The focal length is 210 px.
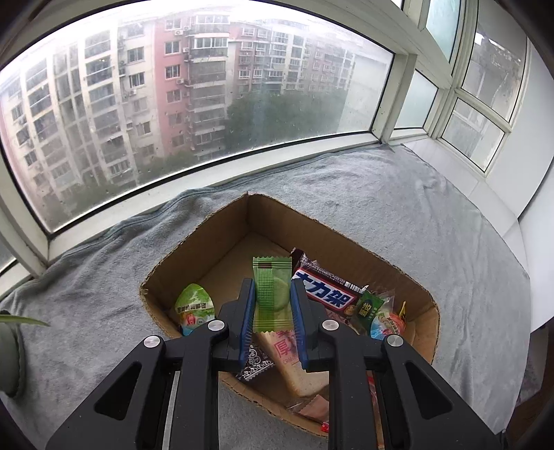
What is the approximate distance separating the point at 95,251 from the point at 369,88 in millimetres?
698

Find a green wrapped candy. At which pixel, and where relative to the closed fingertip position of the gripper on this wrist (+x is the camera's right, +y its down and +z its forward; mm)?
(272, 298), offset (0, 2, -19)

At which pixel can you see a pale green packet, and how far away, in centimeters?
(195, 308), 17.0 centimeters

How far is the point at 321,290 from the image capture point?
0.169m

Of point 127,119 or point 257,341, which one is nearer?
point 257,341

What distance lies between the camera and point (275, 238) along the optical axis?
26.7 centimetres

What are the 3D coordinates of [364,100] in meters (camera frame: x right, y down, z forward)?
(0.250, -0.355, 0.467)

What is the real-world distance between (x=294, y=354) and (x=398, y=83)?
2.247 feet

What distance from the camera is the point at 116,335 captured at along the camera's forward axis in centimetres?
16.6

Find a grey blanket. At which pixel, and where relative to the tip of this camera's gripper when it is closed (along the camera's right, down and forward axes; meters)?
(381, 208), offset (0.202, -0.076, 0.229)

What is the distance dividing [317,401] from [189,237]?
0.612 feet

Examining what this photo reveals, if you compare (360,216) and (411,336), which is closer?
(411,336)

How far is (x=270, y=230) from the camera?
26.4cm

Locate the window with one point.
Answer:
[173,97]

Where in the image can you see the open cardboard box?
(222, 222)

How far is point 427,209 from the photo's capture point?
0.384m

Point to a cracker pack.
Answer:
(294, 360)

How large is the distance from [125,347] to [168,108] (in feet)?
0.992

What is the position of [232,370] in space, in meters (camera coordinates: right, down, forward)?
(-0.014, 0.050, 0.064)

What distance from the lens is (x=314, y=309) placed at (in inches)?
3.47

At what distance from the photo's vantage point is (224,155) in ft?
1.149

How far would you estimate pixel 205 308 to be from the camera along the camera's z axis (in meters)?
0.171

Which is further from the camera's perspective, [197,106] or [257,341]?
[197,106]
